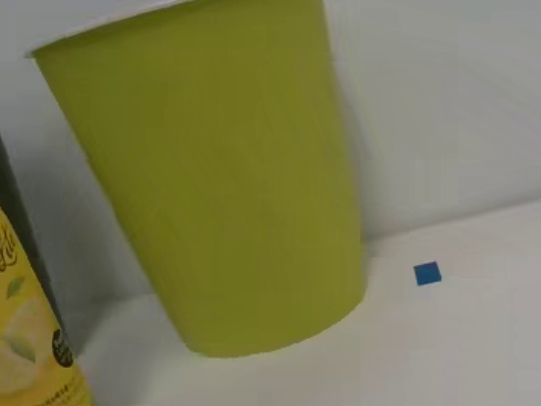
(1) How wide does the light green bin measure, in centimeters?
Solution: I'd put it at 16 centimetres.
(2) How far does the camera sit from the yellow bottle, in centimeters?
Solution: I'd estimate 29 centimetres.
(3) Depth to the light green bin, please. Report lengths in centimeters.
Solution: It's about 36 centimetres away.
